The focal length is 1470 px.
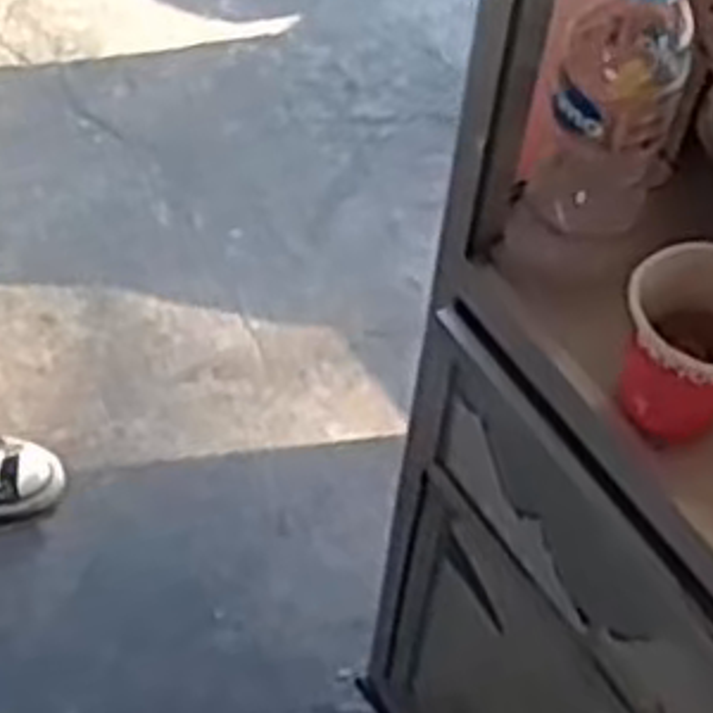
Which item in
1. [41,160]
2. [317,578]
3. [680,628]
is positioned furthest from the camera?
[41,160]

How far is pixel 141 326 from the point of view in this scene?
1.801 metres

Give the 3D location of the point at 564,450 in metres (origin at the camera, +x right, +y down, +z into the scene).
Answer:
(0.119, 0.053, 0.842)

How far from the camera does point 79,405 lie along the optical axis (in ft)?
5.710

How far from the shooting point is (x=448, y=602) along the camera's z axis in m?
1.198

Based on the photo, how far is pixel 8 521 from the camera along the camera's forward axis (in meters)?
1.649

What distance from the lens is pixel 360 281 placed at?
6.332ft

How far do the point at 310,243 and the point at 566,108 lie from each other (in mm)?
1190

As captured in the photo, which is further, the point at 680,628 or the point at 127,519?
the point at 127,519

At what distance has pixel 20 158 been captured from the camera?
1.875 metres

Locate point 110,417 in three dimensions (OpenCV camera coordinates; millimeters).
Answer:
(-292, 72, 1741)

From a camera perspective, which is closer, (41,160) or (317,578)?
(317,578)

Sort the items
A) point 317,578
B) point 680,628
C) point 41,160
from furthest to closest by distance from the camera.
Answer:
point 41,160 > point 317,578 > point 680,628

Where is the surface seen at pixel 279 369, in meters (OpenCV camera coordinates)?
(-0.094, 0.016, 1.789)

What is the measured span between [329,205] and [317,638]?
1.972 ft

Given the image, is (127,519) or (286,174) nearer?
(127,519)

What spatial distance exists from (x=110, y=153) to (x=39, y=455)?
1.410 feet

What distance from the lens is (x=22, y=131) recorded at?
188.1 cm

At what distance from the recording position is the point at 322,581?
5.447 ft

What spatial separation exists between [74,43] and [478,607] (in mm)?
1176

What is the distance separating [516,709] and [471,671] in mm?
51

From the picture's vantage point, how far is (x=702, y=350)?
76.6cm

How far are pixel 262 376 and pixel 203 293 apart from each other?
17.4 centimetres
